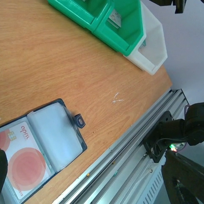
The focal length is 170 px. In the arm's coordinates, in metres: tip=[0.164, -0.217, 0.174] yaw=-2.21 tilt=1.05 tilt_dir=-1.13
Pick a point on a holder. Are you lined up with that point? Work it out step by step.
Holder: at (57, 136)
Spot straight below the gripper: (3, 166)
Gap right in the picture ≈ 0.067 m
Gap up in the picture ≈ 0.047 m
Picture right, in the arm's axes = (cos(yaw), sin(yaw)) = (cos(-2.21), sin(-2.21)) = (-0.597, -0.803)
Picture up, in the arm's axes = (-sin(yaw), cos(yaw)) = (0.803, -0.597)
Move = gap right × picture right + gap up × picture up = 0.067 × (-0.597, -0.803) + 0.047 × (0.803, -0.597) = (-0.002, -0.082) m
Goal = tip + move = (0.164, -0.217) + (-0.002, -0.082) = (0.162, -0.299) m
Distance to move = √((-0.002)² + (-0.082)²) = 0.082 m
Lined up (within 0.02 m)? 0.082 ≥ 0.02, so no
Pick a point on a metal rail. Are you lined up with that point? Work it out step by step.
Metal rail: at (135, 149)
Spot straight below the gripper: (3, 166)
Gap right in the picture ≈ 0.286 m
Gap up in the picture ≈ 0.049 m
Picture right, in the arm's axes = (cos(yaw), sin(yaw)) = (cos(-2.21), sin(-2.21)) = (-0.597, -0.803)
Picture up, in the arm's axes = (-sin(yaw), cos(yaw)) = (0.803, -0.597)
Move = gap right × picture right + gap up × picture up = 0.286 × (-0.597, -0.803) + 0.049 × (0.803, -0.597) = (-0.131, -0.259) m
Goal = tip + move = (0.164, -0.217) + (-0.131, -0.259) = (0.033, -0.476) m
Distance to move = √((-0.131)² + (-0.259)²) = 0.290 m
Lined up (within 0.02 m)? 0.290 ≥ 0.02, so no
